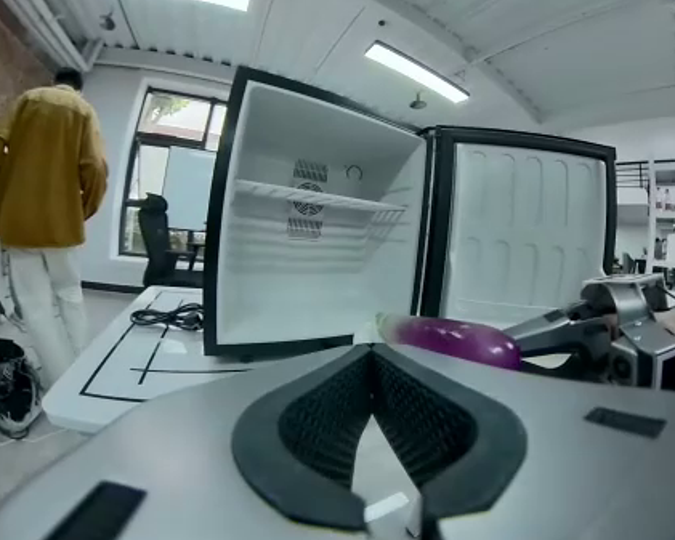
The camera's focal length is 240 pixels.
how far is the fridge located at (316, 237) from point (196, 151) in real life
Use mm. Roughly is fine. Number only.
2760
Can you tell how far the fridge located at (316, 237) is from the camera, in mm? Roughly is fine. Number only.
626
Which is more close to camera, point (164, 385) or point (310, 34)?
point (164, 385)
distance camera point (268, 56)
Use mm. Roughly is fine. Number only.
2097
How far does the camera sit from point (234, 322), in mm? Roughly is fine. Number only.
424
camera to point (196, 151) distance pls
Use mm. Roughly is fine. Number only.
2457
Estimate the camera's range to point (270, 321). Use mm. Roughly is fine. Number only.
465
